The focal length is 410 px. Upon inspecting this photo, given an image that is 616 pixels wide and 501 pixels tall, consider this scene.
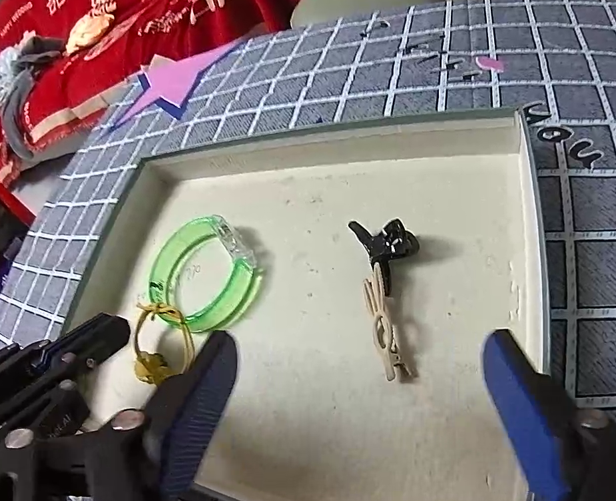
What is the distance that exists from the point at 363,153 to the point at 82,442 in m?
0.221

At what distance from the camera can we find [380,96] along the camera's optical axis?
0.944 feet

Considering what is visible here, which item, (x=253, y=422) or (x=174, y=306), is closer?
(x=253, y=422)

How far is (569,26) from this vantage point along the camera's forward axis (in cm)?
25.3

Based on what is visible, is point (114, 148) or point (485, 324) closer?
point (485, 324)

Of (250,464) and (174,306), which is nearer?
(250,464)

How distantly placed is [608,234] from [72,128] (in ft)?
5.245

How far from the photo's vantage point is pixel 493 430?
15.0 cm

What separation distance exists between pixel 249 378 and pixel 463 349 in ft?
0.361

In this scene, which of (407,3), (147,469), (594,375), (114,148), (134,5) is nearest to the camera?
(147,469)

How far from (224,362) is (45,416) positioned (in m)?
0.104

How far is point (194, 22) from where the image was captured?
0.816 metres

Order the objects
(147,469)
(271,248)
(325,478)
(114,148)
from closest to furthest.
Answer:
(147,469)
(325,478)
(271,248)
(114,148)

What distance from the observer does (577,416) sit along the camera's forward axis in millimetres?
66

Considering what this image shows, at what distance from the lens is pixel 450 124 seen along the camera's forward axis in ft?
0.692

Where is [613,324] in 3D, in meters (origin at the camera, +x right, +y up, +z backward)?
(0.138, -0.036, -0.147)

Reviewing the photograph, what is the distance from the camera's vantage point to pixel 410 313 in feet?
0.631

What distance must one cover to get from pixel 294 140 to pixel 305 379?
14.7 cm

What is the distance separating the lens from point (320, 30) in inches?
15.26

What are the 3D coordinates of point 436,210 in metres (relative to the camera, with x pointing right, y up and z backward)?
(0.070, 0.022, -0.216)

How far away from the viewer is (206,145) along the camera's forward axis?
284 mm

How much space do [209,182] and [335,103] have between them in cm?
11.5

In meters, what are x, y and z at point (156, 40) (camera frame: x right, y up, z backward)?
(-0.416, 0.542, -0.933)
